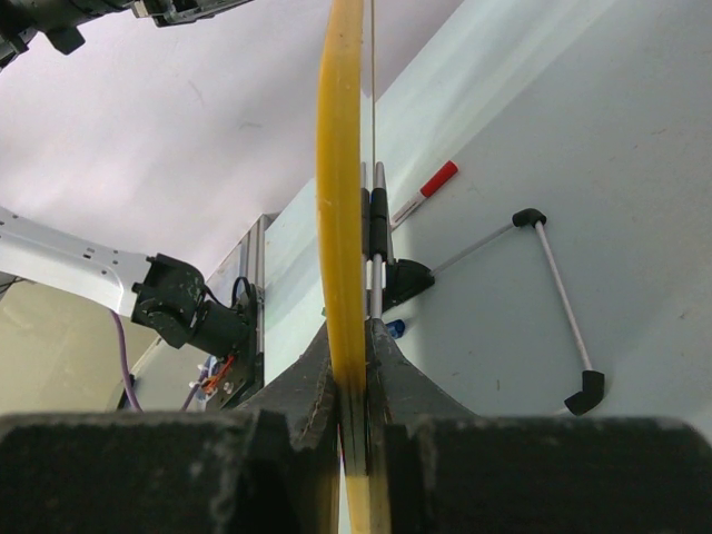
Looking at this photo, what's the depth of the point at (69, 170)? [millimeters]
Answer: ~793 millimeters
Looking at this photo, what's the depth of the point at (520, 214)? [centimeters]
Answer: ~35 centimeters
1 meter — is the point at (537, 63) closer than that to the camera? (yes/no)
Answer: yes
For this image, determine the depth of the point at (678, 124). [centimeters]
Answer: ~29 centimeters
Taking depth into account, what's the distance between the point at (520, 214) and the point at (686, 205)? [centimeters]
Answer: ~11 centimeters
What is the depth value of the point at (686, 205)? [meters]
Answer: ~0.26 meters
